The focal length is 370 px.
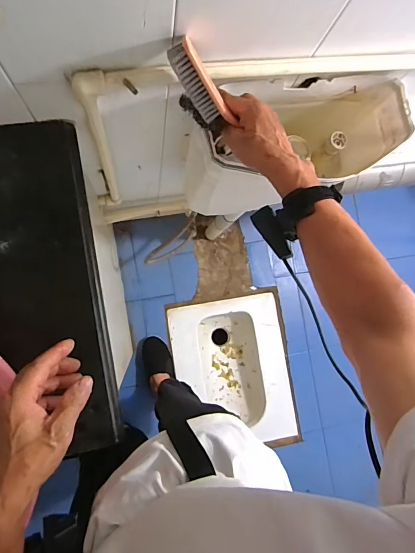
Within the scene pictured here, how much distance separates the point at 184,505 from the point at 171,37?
0.499 meters

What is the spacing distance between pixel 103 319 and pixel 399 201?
1382mm

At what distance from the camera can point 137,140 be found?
0.683 metres

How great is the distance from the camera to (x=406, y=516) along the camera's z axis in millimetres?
203

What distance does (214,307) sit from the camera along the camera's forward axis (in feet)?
4.500

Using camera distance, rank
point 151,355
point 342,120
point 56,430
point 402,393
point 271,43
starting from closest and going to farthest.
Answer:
1. point 402,393
2. point 56,430
3. point 271,43
4. point 342,120
5. point 151,355

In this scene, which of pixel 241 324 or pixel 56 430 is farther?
pixel 241 324

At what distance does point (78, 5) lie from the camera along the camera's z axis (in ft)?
1.201

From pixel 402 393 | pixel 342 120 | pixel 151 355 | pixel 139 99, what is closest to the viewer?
pixel 402 393

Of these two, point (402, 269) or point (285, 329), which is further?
point (402, 269)

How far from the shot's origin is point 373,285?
1.167ft

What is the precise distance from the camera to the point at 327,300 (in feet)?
1.285

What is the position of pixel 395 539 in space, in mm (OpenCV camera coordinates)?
(100, 140, 197)

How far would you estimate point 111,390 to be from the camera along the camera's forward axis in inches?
22.47

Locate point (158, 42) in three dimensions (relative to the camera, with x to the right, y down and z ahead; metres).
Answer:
(-0.057, -0.275, 0.437)

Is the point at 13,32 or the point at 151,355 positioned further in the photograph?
the point at 151,355

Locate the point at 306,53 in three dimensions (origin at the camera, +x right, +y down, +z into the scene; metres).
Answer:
(0.136, -0.305, 0.509)

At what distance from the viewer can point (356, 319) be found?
35.6 centimetres

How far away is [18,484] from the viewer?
30.9cm

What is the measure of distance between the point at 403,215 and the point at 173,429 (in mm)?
1423

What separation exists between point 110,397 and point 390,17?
0.649 m

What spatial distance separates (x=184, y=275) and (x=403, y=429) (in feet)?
3.718

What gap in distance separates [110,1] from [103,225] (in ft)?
2.403
